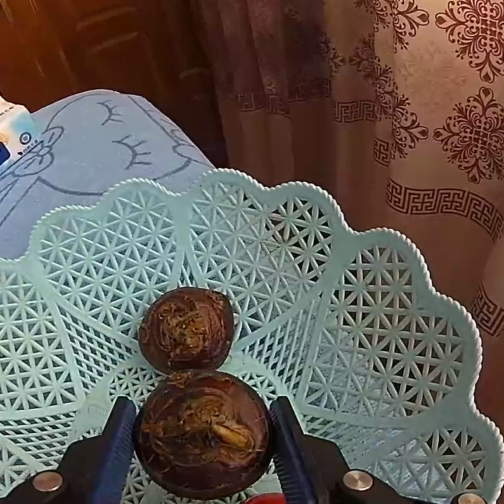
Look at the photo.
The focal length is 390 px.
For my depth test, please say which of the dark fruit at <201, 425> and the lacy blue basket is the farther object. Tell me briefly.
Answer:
The lacy blue basket lies farther out.
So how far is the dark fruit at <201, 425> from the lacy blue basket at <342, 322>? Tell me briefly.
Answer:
~7.9 cm
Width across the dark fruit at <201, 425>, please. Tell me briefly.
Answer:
Around 3.8 cm across.
